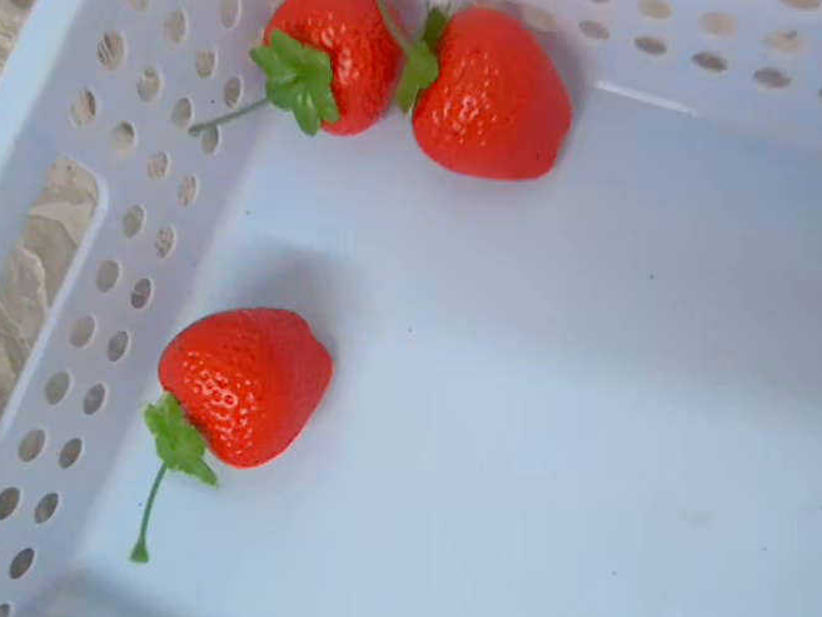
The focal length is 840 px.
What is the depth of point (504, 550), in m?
0.217
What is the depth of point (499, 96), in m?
0.213
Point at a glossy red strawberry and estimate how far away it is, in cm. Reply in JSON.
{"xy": [491, 118], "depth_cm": 21.4}
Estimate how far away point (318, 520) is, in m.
0.232
